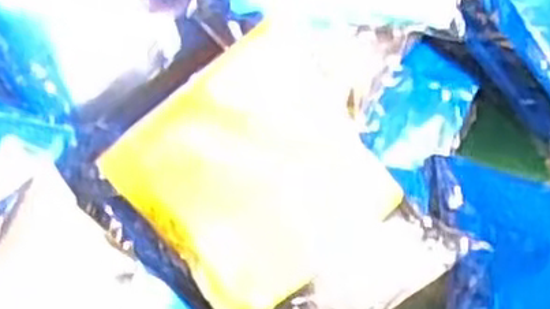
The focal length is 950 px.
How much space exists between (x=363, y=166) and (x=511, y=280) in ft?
0.514

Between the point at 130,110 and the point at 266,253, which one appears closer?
the point at 266,253

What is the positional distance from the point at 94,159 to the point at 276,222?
16.7cm

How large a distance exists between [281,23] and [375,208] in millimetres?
174

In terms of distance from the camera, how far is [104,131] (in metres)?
0.820

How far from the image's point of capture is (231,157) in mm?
755

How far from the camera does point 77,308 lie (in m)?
0.671

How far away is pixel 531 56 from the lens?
952 mm

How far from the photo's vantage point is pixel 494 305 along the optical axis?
2.533 ft

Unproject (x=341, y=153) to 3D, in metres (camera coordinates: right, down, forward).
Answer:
(0.057, 0.000, 0.805)

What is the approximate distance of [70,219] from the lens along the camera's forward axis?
68.6 centimetres

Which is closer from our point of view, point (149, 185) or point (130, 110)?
point (149, 185)

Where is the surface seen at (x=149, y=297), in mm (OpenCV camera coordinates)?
(-95, 108, 715)

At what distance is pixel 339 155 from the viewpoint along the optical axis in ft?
2.631

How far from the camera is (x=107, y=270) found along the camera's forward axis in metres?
0.691

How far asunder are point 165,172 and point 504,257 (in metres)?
0.301

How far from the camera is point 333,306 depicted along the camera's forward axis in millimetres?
761

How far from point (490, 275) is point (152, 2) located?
1.239 ft

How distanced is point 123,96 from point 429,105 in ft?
0.973

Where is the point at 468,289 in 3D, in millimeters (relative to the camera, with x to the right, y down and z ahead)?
(163, 113, 792)
